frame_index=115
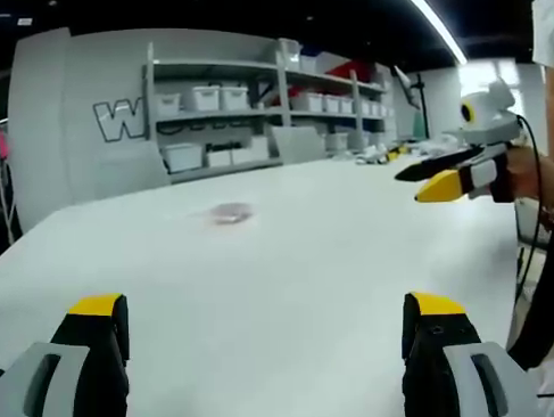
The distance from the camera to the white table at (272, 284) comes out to 0.21 meters.
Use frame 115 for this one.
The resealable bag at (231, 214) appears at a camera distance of 0.45 meters.
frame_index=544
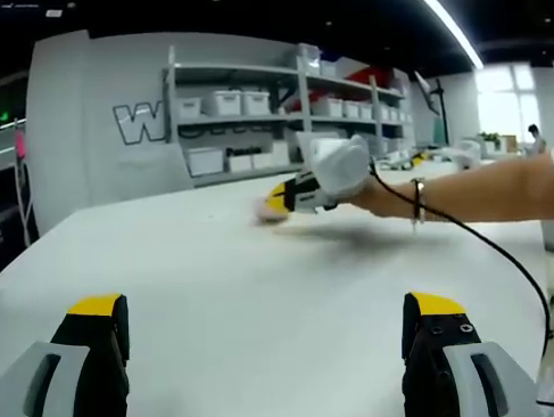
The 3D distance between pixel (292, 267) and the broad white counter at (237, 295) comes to 0.08 meters.
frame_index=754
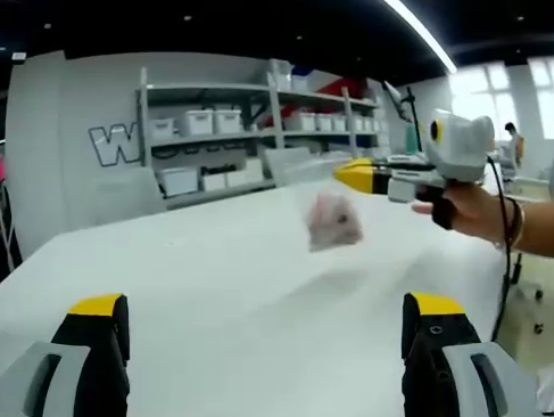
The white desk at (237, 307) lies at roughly 0.24 meters from the camera.
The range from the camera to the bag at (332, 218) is 0.26 meters.
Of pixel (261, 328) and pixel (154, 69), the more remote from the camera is pixel (154, 69).
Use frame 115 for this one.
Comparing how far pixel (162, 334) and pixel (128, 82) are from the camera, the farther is pixel (128, 82).
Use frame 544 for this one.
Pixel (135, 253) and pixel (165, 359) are 0.24 meters apart.
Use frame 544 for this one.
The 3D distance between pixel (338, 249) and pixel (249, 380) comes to 0.22 meters.
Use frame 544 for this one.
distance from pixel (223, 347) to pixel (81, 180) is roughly 2.19 meters
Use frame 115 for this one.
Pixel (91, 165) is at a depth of 1.57 meters.
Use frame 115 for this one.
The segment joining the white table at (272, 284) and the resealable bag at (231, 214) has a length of 0.25 meters.
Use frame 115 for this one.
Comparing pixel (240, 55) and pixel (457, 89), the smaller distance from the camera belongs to pixel (240, 55).
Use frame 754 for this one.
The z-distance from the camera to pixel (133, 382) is 0.12 meters.
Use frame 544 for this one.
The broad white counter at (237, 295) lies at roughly 0.22 meters from the camera.
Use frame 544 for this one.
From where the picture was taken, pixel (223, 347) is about 0.15 meters away.
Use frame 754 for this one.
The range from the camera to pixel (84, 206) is 1.56 meters.
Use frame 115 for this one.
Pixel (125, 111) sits 1.73 meters from the camera.
